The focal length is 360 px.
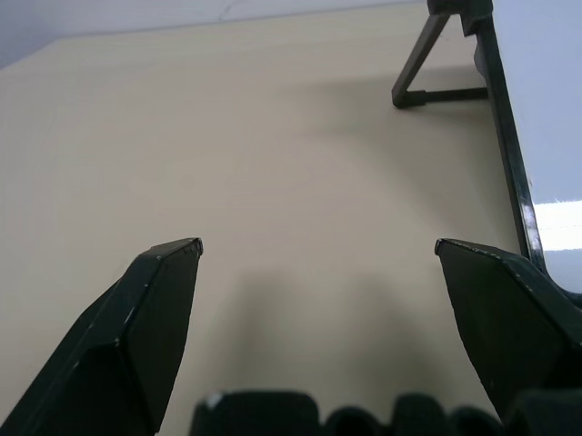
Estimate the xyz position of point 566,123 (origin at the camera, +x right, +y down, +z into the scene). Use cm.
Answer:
(10.1, -3.6, 12.9)

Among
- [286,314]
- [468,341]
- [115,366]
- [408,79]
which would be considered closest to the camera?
[115,366]

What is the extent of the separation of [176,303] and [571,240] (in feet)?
0.41

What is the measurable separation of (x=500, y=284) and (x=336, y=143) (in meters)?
0.15

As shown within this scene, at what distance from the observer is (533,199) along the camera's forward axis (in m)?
0.12

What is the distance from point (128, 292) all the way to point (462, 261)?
3.05 inches

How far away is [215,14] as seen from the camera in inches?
17.47

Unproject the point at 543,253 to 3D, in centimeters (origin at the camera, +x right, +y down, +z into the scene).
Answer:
(8.5, 1.1, 11.9)

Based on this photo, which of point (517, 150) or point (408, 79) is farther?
point (408, 79)

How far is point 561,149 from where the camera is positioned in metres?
0.13

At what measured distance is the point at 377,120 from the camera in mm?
220

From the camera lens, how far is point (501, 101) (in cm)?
13.7

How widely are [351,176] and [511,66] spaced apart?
8.2cm

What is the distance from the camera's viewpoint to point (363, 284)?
0.389ft

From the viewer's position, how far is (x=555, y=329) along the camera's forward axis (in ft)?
0.20

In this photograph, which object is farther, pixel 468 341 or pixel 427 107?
pixel 427 107

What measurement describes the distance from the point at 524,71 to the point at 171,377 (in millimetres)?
160

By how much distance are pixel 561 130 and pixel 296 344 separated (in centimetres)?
12.1

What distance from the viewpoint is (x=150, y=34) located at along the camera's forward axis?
0.46 metres

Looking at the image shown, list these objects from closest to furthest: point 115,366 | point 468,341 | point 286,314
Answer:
1. point 115,366
2. point 468,341
3. point 286,314

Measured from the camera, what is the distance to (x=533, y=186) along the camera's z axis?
0.409ft

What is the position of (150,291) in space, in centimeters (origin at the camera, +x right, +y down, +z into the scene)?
(-2.6, 1.3, 6.8)

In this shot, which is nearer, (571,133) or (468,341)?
(468,341)
